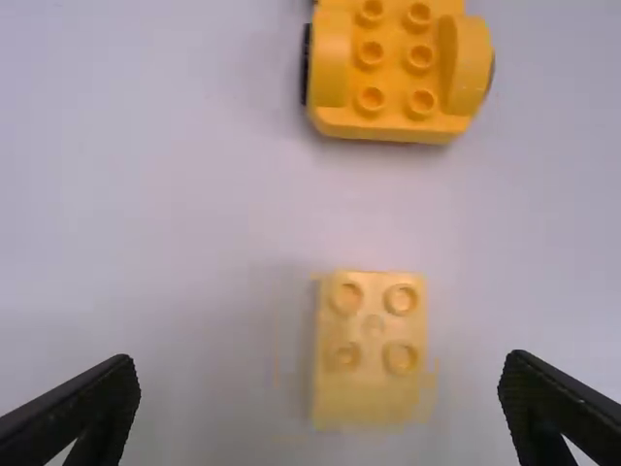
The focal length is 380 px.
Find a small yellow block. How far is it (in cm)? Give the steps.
Pixel: (374, 349)
Edges: (368, 425), (373, 271)
Size in the image = √((373 - 368)² + (425 - 271)²) = 154 px
Actual size ≈ 4.4 cm
Depth = focal length × actual size / size in the image = 380 × 4.4 / 154 = 10.9 cm
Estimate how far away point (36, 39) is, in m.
0.139
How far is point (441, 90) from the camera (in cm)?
12.1
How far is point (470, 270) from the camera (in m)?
0.134
